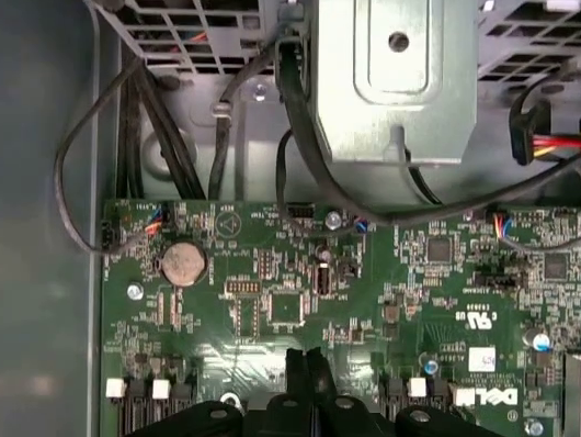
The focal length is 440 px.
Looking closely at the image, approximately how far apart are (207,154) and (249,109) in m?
0.032

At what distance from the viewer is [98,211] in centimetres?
20.5

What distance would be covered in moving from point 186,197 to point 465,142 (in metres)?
0.138

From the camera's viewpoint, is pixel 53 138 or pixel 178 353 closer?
pixel 53 138

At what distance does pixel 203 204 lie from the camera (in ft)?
0.693

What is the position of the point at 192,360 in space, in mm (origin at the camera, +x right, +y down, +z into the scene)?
(-48, 69, 210)

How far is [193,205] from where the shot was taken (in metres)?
0.211

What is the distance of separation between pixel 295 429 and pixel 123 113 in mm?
182

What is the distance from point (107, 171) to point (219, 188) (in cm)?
5.6

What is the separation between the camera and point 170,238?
0.689 ft

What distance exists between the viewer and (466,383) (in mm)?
216

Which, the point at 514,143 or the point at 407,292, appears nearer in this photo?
the point at 514,143

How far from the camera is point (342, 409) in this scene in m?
0.113

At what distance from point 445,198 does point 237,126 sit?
0.115 meters

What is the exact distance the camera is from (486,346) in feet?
0.709

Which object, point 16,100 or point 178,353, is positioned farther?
point 178,353

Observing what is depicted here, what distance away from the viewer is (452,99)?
5.20 inches

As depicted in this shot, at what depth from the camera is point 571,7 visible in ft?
0.465

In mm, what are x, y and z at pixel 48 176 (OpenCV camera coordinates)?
(-93, -16, 164)

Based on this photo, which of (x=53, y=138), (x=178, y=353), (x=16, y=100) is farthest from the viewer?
(x=178, y=353)

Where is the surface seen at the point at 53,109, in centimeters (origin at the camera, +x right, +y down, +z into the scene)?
(-9.2, -4.2, 16.5)

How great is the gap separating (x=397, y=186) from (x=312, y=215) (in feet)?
0.170

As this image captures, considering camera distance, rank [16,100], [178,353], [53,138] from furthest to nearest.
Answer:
[178,353]
[53,138]
[16,100]
